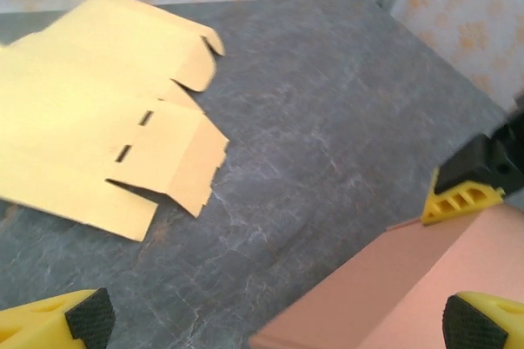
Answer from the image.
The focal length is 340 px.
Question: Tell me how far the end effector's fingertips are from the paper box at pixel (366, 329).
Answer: approximately 0.080 metres

